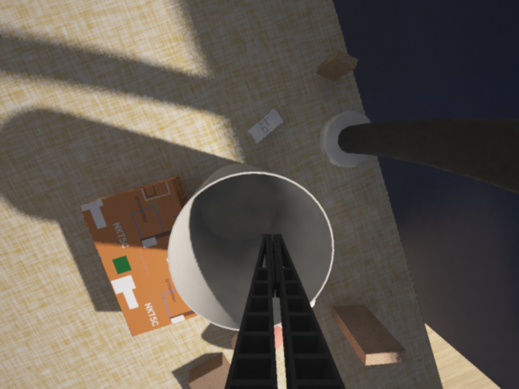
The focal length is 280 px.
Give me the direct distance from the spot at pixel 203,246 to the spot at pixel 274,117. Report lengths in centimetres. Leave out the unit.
21.9
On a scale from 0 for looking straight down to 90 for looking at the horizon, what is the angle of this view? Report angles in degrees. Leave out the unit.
11
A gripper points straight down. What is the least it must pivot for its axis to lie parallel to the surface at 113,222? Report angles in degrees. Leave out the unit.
90
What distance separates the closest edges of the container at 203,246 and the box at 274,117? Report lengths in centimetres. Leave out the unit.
3.6
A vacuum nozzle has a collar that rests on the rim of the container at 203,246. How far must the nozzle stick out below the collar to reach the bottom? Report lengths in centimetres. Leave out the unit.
23.0
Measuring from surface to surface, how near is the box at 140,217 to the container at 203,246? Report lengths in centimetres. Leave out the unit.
1.1
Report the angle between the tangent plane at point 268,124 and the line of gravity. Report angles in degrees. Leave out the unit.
90
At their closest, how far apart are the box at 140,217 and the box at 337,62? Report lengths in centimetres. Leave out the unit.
27.1
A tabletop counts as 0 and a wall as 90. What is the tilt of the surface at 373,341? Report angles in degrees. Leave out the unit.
90
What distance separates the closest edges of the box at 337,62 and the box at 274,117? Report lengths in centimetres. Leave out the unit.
9.0
